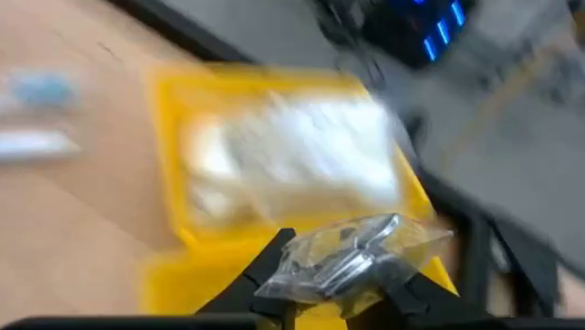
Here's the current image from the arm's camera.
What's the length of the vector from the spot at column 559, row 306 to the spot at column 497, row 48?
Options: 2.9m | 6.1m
2.9m
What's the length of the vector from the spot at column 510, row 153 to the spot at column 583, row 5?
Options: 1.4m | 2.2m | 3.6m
1.4m
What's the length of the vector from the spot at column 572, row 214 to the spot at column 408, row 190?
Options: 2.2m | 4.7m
2.2m
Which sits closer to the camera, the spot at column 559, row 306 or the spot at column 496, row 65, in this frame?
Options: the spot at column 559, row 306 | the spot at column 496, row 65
the spot at column 559, row 306
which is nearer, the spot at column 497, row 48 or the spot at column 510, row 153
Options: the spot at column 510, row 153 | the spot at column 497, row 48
the spot at column 510, row 153
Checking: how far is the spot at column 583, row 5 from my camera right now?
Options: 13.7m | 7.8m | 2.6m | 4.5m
2.6m
